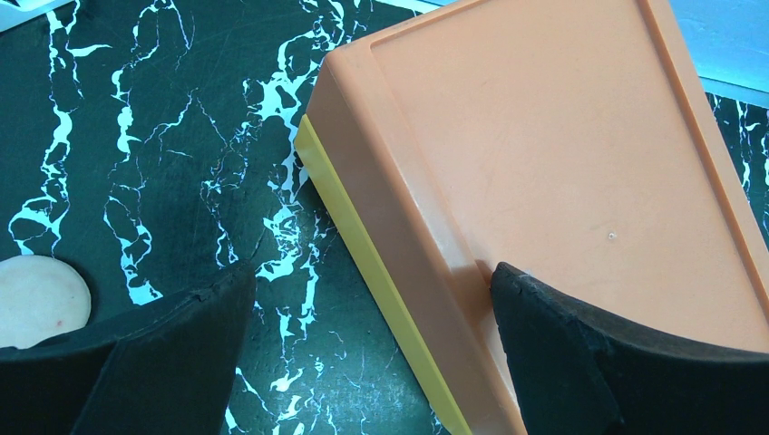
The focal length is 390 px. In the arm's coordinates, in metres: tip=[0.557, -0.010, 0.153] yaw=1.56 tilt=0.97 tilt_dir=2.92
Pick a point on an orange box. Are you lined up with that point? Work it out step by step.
Orange box: pixel (508, 138)
Where the gripper would land, going straight down: (319, 257)
Error right in the picture ≈ 0.052 m
Error up in the picture ≈ 0.052 m
Picture right, in the arm's axes = (cos(yaw), sin(yaw)) = (cos(1.56), sin(1.56)) = (0.011, 1.000)
Picture up, in the arm's axes = (-sin(yaw), cos(yaw)) = (-1.000, 0.011)
Move = error right × picture right + error up × picture up = 0.052 × (0.011, 1.000) + 0.052 × (-1.000, 0.011) = (-0.051, 0.053) m
Goal = tip + move = (0.557, -0.010) + (-0.051, 0.053) = (0.506, 0.043) m
Distance to move = √((-0.051)² + 0.053²) = 0.074 m
Lined up (within 0.02 m)? 0.074 ≥ 0.02, so no
